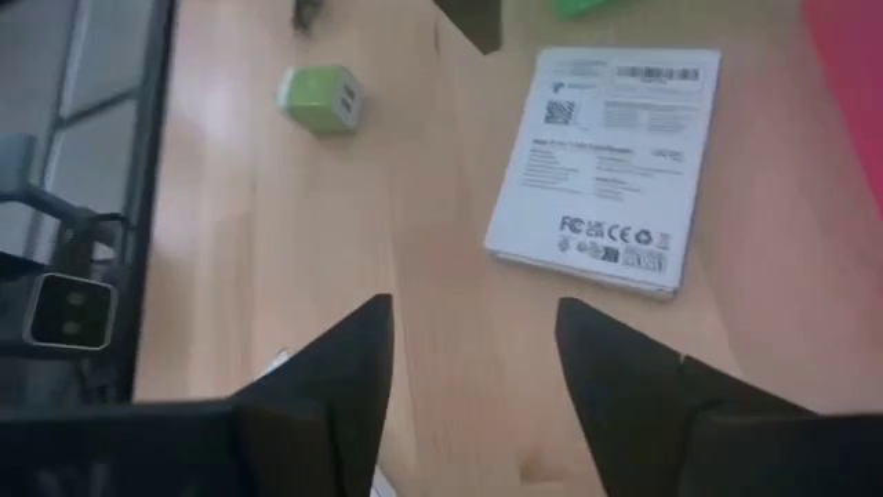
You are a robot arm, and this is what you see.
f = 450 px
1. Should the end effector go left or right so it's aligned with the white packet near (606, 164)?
right
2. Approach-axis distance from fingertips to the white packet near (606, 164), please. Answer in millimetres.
103
